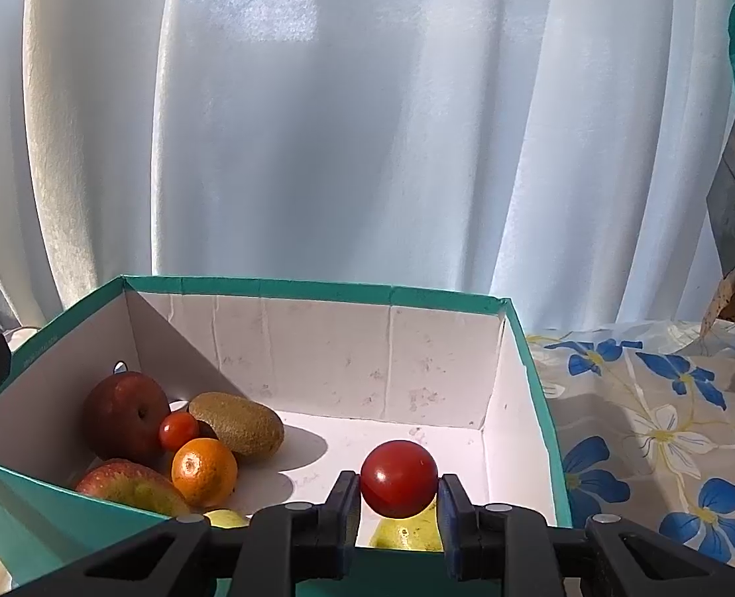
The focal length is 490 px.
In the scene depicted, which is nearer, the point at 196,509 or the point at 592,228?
the point at 196,509

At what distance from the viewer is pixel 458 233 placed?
1.558 feet

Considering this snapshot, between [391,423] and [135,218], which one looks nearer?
[391,423]

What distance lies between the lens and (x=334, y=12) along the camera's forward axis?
1.247 ft

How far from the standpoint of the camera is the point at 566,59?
15.50 inches

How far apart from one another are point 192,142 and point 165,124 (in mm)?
30

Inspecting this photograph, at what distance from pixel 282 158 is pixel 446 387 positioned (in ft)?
0.81

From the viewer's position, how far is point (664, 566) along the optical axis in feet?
0.20

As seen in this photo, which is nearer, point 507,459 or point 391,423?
point 507,459

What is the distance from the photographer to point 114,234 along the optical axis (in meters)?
0.44

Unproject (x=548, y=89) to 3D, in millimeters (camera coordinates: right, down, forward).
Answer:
(163, -199, 410)

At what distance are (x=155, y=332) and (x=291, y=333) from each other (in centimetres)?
11.1

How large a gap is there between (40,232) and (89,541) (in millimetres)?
442

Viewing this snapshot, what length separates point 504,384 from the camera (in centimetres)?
30.3

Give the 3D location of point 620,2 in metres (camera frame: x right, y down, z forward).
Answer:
(0.225, -0.286, 0.357)

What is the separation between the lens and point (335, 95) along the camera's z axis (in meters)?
0.41

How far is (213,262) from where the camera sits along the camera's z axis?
18.16 inches
